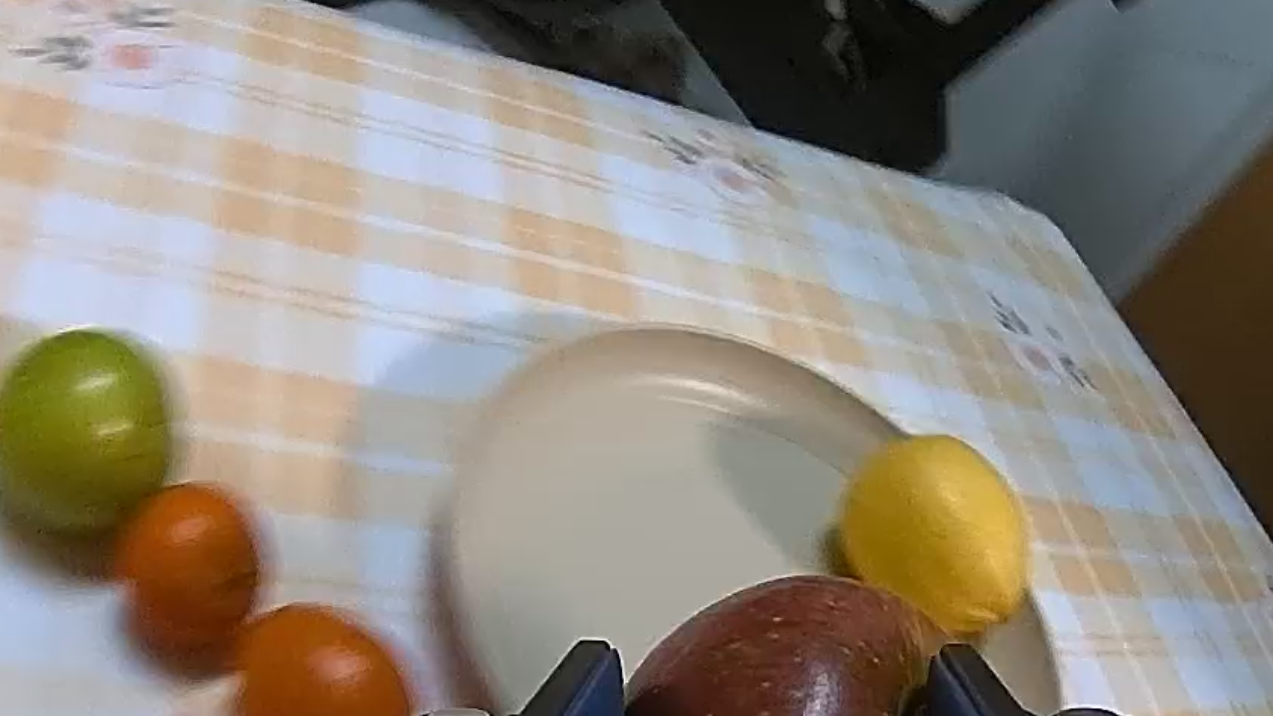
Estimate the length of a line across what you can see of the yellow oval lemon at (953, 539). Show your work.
Real size ~ 6.4 cm
Opposite edges: (852, 475), (1030, 589)
Size in pixels = sqrt((1030 - 852)**2 + (589 - 475)**2) = 211 px
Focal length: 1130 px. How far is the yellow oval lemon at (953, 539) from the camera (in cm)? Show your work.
Distance = focal length * real size / size in pixels = 1130 * 6.4 / 211 = 34.3 cm
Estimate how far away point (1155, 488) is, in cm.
51.5
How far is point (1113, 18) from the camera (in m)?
1.334
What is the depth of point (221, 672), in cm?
22.8
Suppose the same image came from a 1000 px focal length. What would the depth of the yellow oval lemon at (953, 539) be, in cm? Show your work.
Distance = focal length * real size / size in pixels = 1000 * 6.4 / 211 = 30.3 cm
